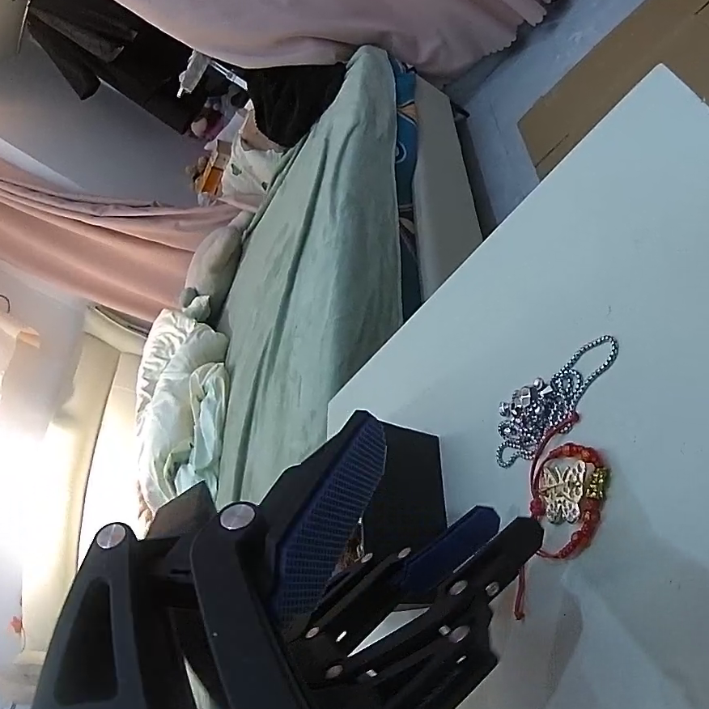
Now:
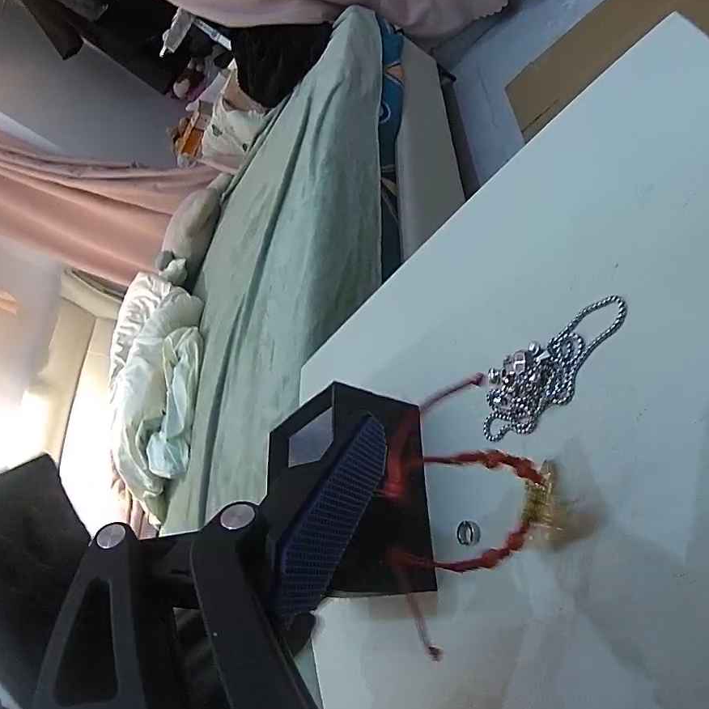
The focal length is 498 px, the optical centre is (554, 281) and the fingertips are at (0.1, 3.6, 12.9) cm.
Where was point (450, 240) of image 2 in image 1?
[464, 284]
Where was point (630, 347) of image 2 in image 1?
[624, 381]
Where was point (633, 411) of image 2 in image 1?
[628, 438]
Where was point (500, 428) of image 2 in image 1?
[510, 455]
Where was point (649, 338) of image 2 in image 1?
[639, 372]
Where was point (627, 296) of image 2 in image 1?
[619, 336]
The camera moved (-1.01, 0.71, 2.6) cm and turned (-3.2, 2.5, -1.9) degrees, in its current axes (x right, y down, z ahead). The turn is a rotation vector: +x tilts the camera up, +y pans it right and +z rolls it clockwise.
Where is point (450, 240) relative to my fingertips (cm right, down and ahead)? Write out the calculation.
In image 1: (464, 284)
Lens distortion: small
With the camera's turn undone = (464, 284) rotated by (3.2, -2.5, 1.9) degrees = (442, 253)
Disparity in y = 253 - 240 = 13 px
Pixels from centre = 253 - 281 = -28 px
Depth = (focal length × move down - pixels from centre × move ahead) / disparity = (498 × 0.71 - (-28) × 2.6) / 13 = (353.58 - (-72.8)) / 13 = 426.38 / 13 = 32.8 cm
Right of the camera ≈ -7.0 cm
Down from the camera ≈ -2.8 cm
From the fingertips = (right, down, depth) - fingertips = (-7.0, -2.8, 32.8) - (0.1, 3.6, 12.9) = (-7.1, -6.4, 19.9) cm
Between the fingers? no
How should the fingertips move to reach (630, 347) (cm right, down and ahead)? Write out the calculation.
In image 1: (624, 381)
Lens distortion: small
With the camera's turn undone = (624, 381) rotated by (3.2, -2.5, 1.9) degrees = (599, 354)
Disparity in x = 599 - 630 = -31 px
Pixels from centre = 599 - 554 = 45 px
Depth = (focal length × move right - pixels from centre × move ahead) / disparity = (498 × (-1.01) - 45 × 2.6) / (-31) = (-502.98 - 117) / (-31) = -619.98 / (-31) = 20.0 cm
Right of the camera = (x - centre x) × depth / focal length = (630 - 554) × 20.0 / 498 = 3.1 cm
Down from the camera = (y - centre y) × depth / focal length = (347 - 281) × 20.0 / 498 = 2.7 cm
From the fingertips = (right, down, depth) - fingertips = (3.1, 2.7, 20.0) - (0.1, 3.6, 12.9) = (3.0, -0.9, 7.1) cm
Between the fingers? no
